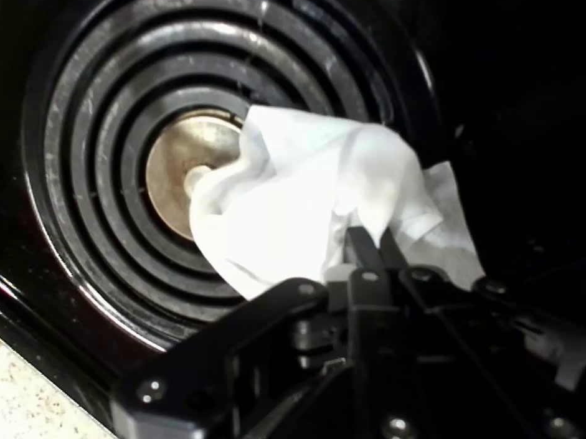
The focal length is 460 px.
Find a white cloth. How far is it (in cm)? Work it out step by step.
Location: (324, 176)
Opposite edges: (190, 209), (452, 179)
Apparent size = √((452 - 190)² + (209 - 179)²) = 264 px
True size ≈ 10.0 cm
Depth = focal length · true size / apparent size = 460 · 10.0 / 264 = 17.4 cm
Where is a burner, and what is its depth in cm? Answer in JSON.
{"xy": [180, 56], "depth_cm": 17.5}
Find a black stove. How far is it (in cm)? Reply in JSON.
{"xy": [524, 81], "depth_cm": 16.6}
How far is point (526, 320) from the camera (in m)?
0.110
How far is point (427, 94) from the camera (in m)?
0.172
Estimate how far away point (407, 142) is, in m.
0.175
